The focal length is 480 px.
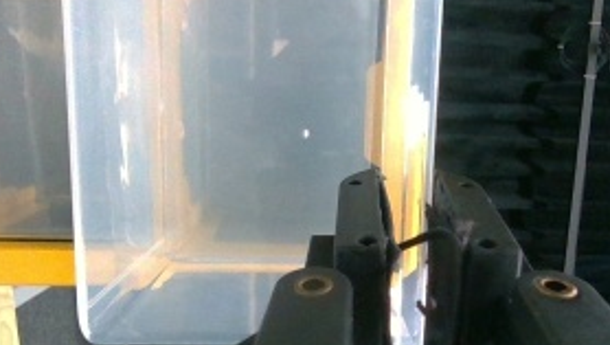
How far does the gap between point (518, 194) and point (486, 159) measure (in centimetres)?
25.2

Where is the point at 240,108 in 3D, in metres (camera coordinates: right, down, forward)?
(-0.026, -0.026, 0.199)

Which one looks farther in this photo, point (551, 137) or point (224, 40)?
point (551, 137)

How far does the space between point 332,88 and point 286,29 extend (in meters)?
0.029

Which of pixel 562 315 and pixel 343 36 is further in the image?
pixel 343 36

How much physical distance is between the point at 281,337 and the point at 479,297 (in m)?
0.036

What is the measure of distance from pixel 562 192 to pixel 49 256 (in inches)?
96.47

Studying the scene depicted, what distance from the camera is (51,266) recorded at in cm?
20.9

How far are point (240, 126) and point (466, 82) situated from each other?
2154 millimetres

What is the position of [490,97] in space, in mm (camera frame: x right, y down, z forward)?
(876, -354, 2177)

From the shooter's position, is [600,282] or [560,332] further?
[600,282]

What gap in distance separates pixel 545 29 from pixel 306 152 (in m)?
2.321

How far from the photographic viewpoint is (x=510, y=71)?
2.159 metres

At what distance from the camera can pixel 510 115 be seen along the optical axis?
7.170ft

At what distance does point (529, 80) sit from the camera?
2.162 m

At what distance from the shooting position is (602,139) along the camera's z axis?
2.185 m

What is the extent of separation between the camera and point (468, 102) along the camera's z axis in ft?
7.147

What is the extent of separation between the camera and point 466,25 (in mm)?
2120

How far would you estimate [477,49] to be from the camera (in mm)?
2143

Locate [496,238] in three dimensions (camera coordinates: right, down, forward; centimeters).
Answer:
(3.3, 1.1, 7.9)

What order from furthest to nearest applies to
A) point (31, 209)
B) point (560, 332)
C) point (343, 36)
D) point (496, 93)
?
point (496, 93) > point (31, 209) > point (343, 36) > point (560, 332)

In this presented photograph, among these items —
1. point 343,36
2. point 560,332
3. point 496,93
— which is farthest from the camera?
point 496,93

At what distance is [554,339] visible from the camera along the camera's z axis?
0.057 m
